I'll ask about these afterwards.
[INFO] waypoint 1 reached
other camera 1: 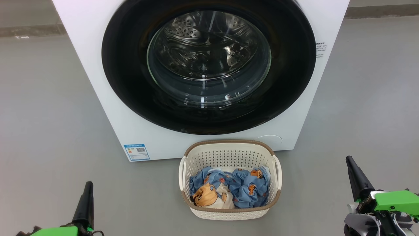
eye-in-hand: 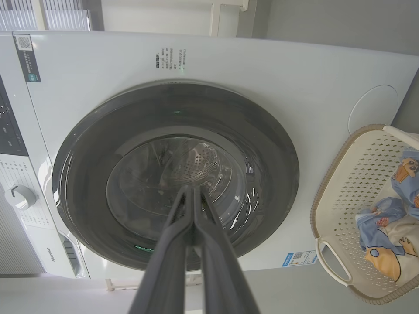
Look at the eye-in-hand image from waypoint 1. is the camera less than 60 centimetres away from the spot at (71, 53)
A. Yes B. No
A
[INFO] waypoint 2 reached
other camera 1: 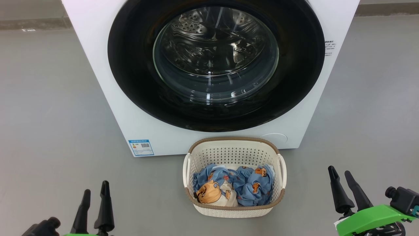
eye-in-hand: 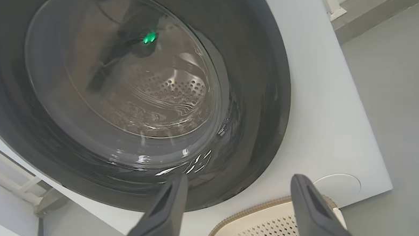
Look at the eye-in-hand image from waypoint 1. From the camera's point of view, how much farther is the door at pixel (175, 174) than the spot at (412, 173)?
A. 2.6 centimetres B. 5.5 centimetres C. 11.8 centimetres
C
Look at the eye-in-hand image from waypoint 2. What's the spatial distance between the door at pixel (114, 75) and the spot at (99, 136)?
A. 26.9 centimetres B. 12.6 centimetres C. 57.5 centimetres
B
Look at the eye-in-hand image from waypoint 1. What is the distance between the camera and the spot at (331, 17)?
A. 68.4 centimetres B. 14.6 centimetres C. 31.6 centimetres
A
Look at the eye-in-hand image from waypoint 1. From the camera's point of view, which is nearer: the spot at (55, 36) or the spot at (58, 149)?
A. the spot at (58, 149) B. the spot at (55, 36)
B
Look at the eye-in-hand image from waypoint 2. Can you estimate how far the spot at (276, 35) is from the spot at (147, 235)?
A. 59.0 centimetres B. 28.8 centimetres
B
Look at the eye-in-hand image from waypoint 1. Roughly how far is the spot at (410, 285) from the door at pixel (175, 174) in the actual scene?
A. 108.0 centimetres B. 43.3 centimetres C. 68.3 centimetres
B
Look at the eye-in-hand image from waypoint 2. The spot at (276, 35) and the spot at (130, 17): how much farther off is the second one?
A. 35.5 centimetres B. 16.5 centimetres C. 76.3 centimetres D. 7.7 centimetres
D
